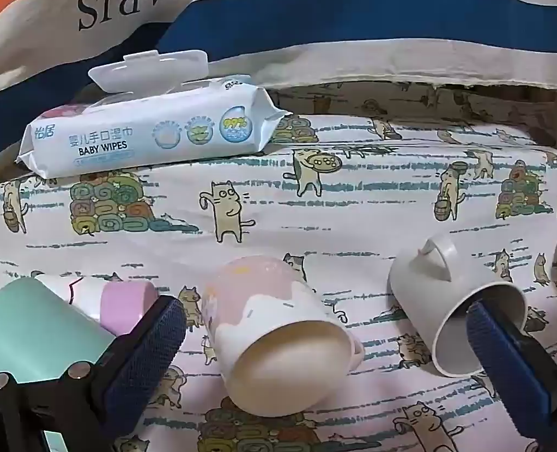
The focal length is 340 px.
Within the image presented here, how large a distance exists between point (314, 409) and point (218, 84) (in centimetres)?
25.6

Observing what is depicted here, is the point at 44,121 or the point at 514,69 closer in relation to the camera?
the point at 44,121

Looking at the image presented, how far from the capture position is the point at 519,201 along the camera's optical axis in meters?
0.291

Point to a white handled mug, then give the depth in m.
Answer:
(456,300), 0.203 m

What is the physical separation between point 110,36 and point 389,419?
1.227 ft

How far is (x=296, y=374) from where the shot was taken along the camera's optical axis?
223 millimetres

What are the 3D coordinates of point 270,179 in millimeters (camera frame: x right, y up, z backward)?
(-7, 35, -254)

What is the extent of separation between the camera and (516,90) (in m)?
0.424

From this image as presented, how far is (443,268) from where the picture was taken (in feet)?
0.739

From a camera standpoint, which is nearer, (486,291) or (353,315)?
(486,291)

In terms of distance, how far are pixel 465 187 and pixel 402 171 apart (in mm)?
71

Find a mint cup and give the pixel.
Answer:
[24,339]

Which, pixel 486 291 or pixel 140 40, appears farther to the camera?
pixel 140 40

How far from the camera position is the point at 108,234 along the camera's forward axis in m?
0.256

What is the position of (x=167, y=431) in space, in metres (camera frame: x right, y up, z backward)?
(-0.077, -0.136, -0.183)

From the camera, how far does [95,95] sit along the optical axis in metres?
0.271

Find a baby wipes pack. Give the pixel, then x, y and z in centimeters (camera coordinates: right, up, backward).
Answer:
(152, 133), at (-9.1, 6.3, -22.0)

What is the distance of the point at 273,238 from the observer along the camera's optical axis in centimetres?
27.3

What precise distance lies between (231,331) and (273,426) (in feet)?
0.243

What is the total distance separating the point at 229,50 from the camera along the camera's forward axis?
28.5cm
